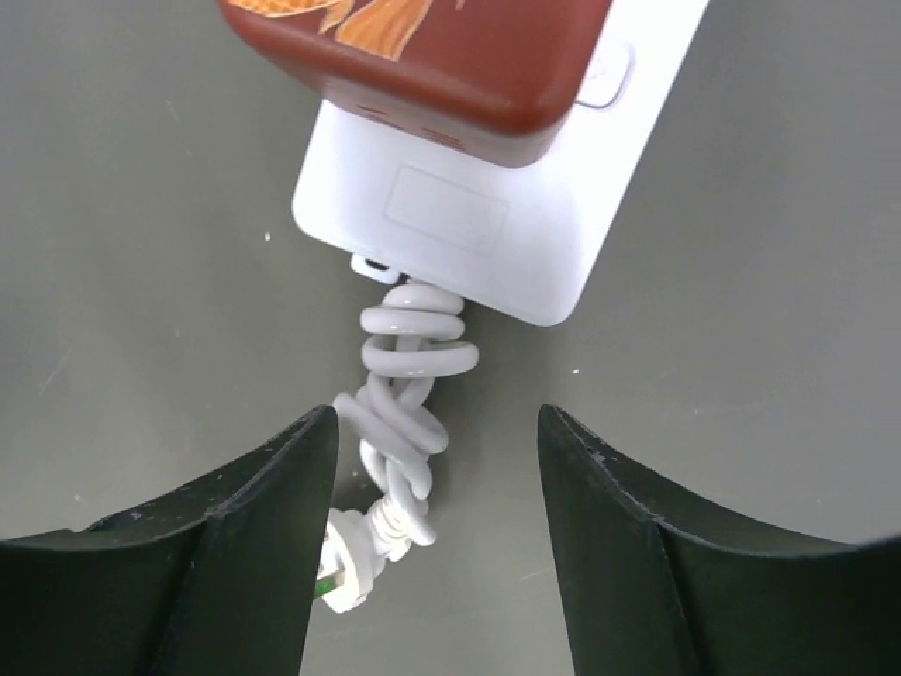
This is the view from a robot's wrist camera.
Suppose the image were accidentally flipped horizontally. Would the small white plug at (345,565) then show up to the left or right of the long white power strip at (486,211)? Right.
With the camera turned upside down around its lens axis, which side of the long white power strip at (486,211) would the small white plug at (345,565) be on, right or left? Right.
Would a student be correct in claiming the camera is closer to the long white power strip at (486,211) than to the red-brown cube plug at (424,48)? No.
